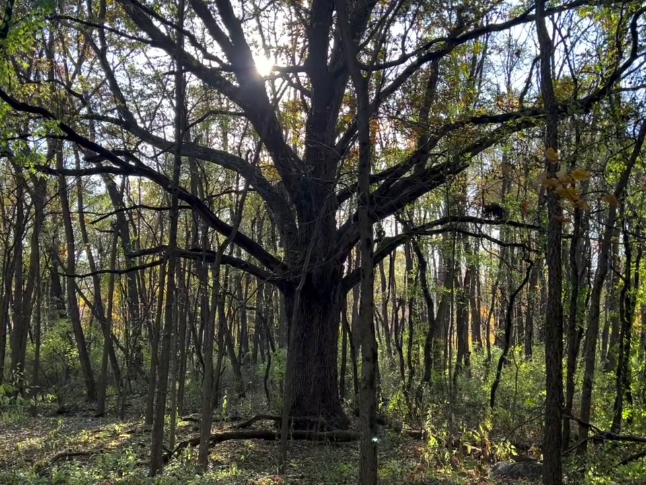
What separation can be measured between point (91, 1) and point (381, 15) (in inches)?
234

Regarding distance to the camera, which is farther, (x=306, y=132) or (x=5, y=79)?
(x=306, y=132)

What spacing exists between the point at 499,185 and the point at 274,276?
35.8ft

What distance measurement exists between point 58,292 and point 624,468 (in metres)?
23.7

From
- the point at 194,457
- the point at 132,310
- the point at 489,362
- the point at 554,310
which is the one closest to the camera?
the point at 554,310

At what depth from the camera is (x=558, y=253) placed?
4909 millimetres

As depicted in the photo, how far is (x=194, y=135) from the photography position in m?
17.6

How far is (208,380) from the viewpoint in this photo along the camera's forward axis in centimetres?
822

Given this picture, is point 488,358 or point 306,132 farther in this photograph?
point 488,358

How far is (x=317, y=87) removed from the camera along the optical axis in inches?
404

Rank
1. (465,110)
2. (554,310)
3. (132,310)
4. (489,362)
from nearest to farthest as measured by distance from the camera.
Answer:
(554,310)
(465,110)
(489,362)
(132,310)

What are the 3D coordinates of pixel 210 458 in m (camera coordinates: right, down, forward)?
(-1.92, 3.68, 9.53)

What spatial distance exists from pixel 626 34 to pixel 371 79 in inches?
161

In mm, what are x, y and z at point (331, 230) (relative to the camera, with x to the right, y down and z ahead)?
(162, -241, 10789)

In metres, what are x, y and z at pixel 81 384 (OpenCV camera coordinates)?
(-9.37, 5.49, 21.64)

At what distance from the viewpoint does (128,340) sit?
60.9ft

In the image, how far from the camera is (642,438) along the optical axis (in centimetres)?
161

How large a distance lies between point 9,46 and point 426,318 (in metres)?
24.4

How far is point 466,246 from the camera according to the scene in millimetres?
12215

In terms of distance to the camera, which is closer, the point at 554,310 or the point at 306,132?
the point at 554,310

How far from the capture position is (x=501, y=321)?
24526 millimetres

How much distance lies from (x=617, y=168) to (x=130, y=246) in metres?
11.8

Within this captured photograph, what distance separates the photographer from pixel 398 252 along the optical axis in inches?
1274
